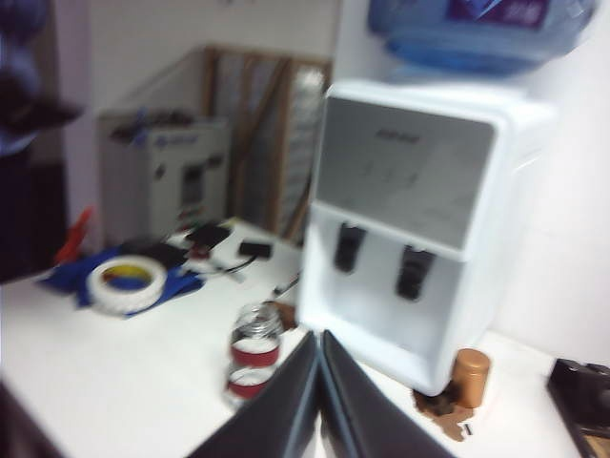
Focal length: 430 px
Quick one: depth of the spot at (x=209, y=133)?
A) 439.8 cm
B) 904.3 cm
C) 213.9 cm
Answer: C
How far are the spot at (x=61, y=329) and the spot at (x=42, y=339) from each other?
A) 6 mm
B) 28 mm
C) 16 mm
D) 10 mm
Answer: B
